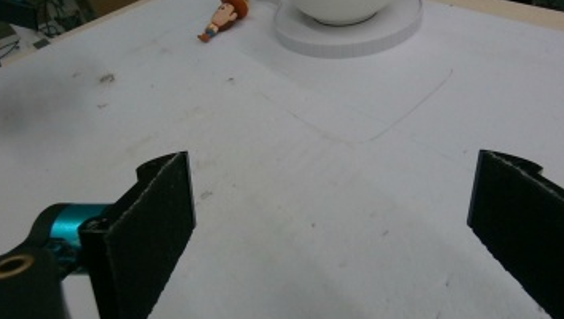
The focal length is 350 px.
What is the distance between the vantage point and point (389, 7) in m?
0.366

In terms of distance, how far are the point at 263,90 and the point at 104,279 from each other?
275 millimetres

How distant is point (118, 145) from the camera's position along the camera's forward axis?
309mm

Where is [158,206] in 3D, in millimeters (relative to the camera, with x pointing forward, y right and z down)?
(82, -29, 11)

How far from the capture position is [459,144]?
0.782 ft

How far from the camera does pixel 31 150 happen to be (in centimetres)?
33.0

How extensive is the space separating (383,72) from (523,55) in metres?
0.122

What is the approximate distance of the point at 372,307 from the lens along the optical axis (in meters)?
0.173

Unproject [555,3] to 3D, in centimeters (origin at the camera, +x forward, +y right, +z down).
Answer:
(130.0, 106.9, -60.8)

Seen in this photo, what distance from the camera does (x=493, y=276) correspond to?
0.565ft

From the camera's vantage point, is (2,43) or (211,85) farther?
(2,43)

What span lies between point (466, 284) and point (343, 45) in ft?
0.784

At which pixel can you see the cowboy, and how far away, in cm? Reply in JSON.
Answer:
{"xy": [225, 15], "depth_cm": 41.9}

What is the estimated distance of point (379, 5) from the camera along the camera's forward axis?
13.10 inches

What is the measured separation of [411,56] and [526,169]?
10.67 inches

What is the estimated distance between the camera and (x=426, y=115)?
265 millimetres

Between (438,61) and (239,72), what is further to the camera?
(239,72)

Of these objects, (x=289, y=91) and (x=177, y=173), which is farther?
(x=289, y=91)
